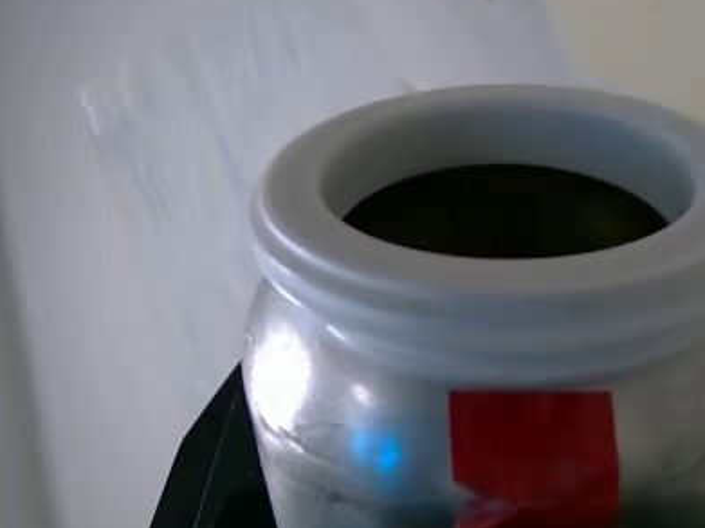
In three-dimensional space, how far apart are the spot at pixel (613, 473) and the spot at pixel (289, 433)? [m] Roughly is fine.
My estimate is 0.03 meters.
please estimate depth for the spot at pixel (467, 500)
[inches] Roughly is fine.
I'd say 3 inches.
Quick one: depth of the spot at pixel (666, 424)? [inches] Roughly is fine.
Roughly 3 inches.
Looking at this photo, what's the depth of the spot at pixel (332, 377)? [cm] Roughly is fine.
7 centimeters or so.
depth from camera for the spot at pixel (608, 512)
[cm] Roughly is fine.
Maybe 7 centimeters.
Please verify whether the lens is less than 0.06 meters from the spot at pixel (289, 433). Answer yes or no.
No.
